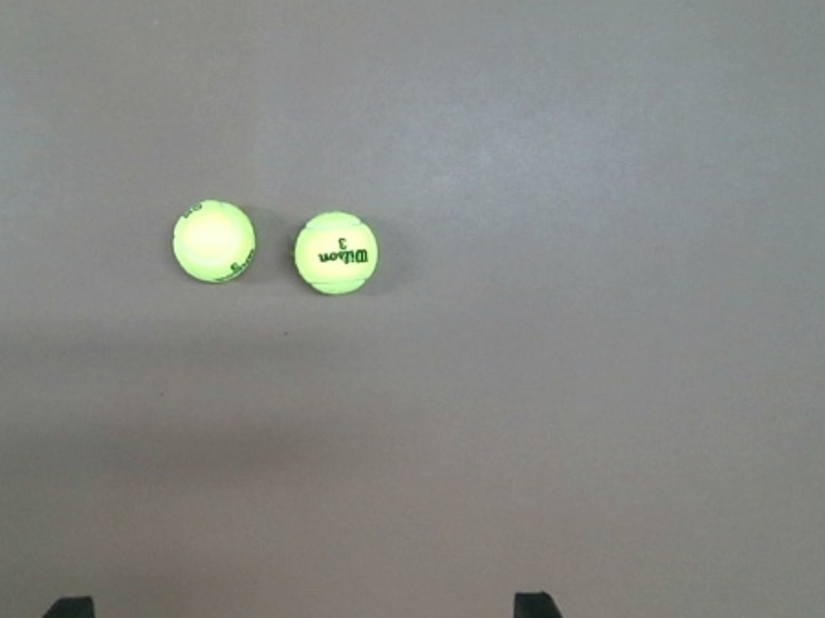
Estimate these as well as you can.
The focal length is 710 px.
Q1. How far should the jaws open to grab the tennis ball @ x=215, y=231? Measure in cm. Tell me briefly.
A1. The tennis ball @ x=215, y=231 measures 6.5 cm across.

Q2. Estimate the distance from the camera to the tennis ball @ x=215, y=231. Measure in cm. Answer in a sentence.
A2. The image puts the tennis ball @ x=215, y=231 at a depth of 56.7 cm.

